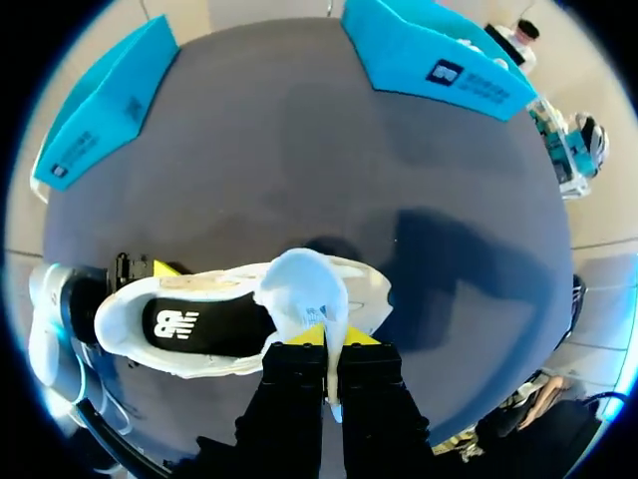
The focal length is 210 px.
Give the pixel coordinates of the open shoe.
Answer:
(130, 350)

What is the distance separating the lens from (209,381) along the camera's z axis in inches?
7.60

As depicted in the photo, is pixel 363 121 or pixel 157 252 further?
pixel 363 121

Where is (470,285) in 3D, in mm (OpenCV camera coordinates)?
(197, 58, 252)

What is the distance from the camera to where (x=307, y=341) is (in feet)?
0.312

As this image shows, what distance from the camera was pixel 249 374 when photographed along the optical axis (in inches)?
7.98

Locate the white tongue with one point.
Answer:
[304,295]

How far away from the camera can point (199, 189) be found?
21.5 centimetres

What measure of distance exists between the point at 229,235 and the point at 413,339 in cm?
25.5

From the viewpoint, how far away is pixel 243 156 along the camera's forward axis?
0.227m

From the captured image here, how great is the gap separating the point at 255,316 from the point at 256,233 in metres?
0.090

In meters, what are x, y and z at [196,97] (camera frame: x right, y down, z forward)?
(-0.223, -0.242, 0.224)

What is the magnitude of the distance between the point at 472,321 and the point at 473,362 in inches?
3.03

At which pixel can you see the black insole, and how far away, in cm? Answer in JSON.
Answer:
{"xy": [194, 323], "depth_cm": 16.7}

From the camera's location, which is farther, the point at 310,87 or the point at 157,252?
the point at 310,87

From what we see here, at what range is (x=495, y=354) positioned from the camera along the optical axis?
25.1 cm

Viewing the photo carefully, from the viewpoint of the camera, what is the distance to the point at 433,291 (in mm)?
243

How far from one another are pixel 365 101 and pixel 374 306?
0.926 feet

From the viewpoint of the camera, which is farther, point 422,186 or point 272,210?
point 422,186

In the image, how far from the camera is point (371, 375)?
7.2 cm
